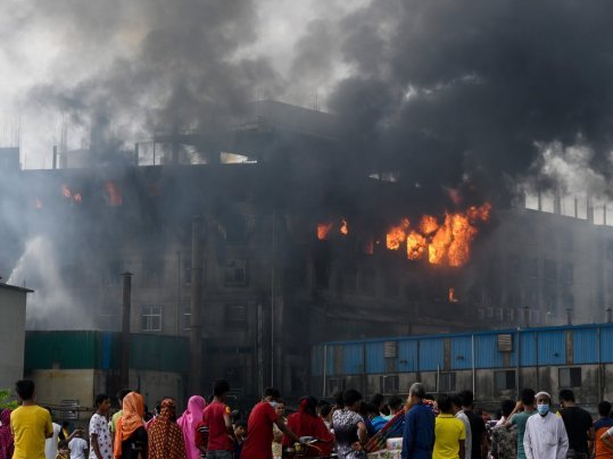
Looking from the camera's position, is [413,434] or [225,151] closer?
[413,434]

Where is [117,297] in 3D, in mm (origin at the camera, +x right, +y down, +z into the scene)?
(-11861, 4248, 78604)

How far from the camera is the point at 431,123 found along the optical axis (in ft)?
225

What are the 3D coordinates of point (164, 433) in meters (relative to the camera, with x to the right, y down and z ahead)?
(-2.00, 2.87, 17.62)

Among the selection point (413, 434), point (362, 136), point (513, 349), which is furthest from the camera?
point (362, 136)

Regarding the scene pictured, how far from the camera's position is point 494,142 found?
67978 mm

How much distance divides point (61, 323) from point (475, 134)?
96.5 ft

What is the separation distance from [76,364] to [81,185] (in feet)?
49.1

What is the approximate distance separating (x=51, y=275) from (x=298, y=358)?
17.6 meters

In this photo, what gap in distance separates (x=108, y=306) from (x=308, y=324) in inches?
515

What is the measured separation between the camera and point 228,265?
7656 cm

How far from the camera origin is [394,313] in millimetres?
79805

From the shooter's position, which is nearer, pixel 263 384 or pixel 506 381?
pixel 506 381

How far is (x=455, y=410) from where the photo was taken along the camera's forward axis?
17.4 m

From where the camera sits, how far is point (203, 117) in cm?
7457

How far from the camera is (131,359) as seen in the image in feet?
230

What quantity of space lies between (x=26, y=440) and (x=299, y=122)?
63.6 meters

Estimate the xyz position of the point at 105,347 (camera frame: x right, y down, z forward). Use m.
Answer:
(-11.10, 6.48, 69.02)

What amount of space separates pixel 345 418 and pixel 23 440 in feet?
14.1

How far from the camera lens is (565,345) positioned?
5821 cm

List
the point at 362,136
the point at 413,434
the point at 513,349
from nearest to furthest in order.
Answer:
the point at 413,434, the point at 513,349, the point at 362,136

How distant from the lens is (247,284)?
76.2 meters

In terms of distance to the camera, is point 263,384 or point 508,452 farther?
point 263,384
